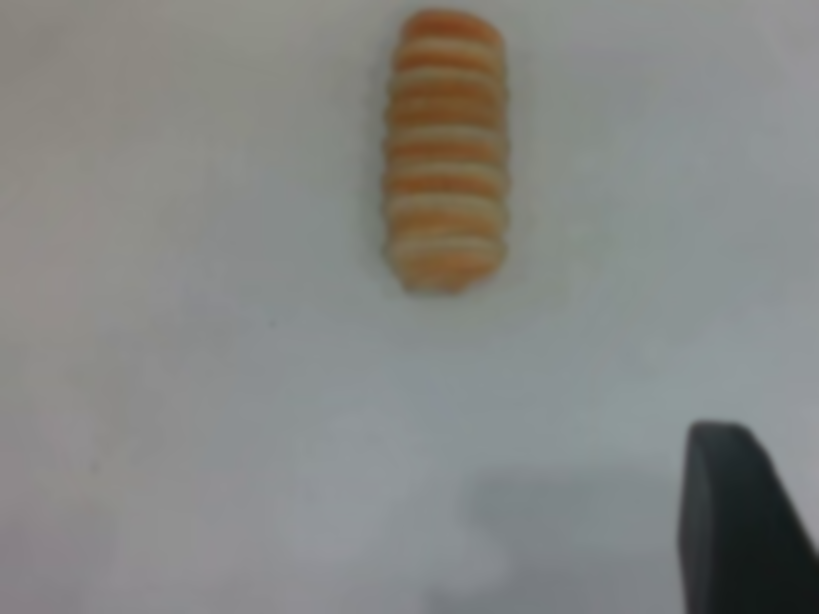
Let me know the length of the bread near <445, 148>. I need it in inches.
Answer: 5.6 inches
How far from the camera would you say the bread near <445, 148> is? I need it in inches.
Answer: 17.1 inches
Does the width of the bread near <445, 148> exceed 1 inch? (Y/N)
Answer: Y
